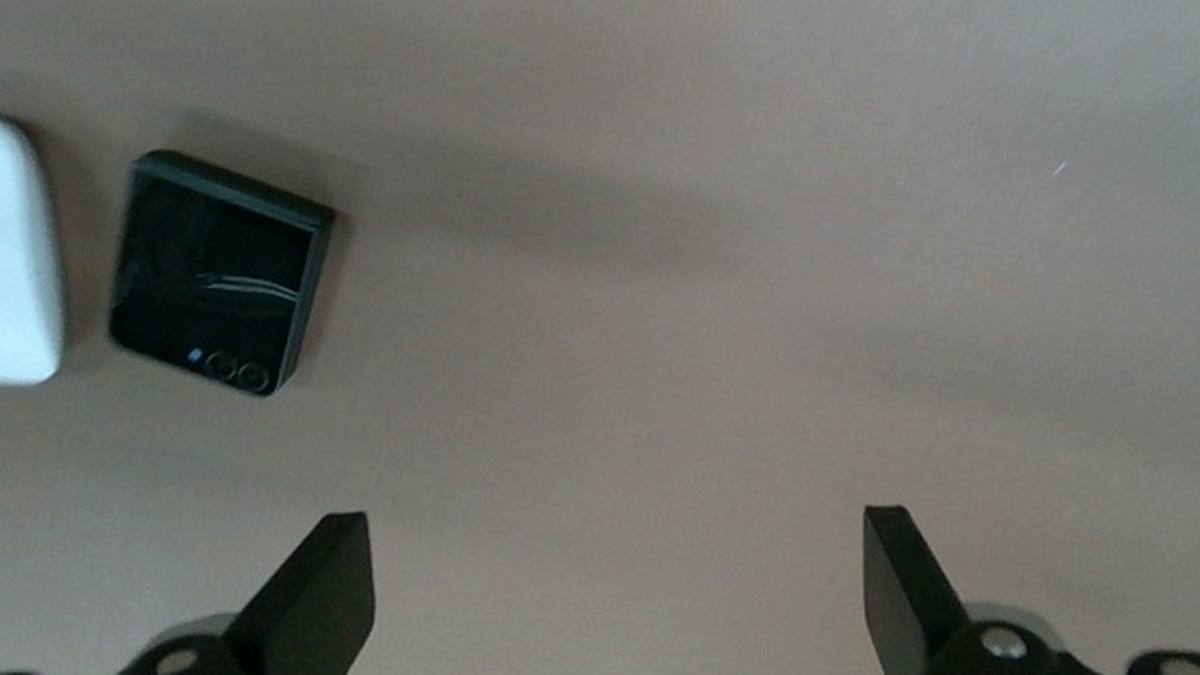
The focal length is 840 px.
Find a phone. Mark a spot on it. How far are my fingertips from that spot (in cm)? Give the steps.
Where the fingertips would meet: at (618, 524), depth ≈ 16.4 cm
Phone: at (219, 271), depth ≈ 31.6 cm
Forward = object depth - fingertip depth = 31.6 - 16.4 = 15.2 cm
Right of the fingertips ≈ -16.2 cm
Down from the fingertips ≈ -4.0 cm
Straight-line distance = √(forward² + right² + down²) = √(15.2² + (-16.2)² + (-4.0)²) = 22.6 cm
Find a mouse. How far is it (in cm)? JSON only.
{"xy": [14, 249], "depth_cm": 31.7}
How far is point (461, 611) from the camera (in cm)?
37.8
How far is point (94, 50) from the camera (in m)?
0.307
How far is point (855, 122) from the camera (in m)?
0.302
